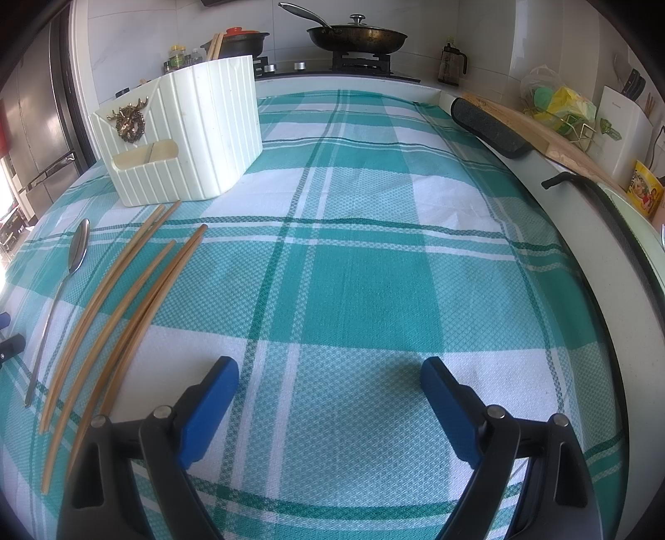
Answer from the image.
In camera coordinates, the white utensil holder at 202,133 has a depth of 160 mm.
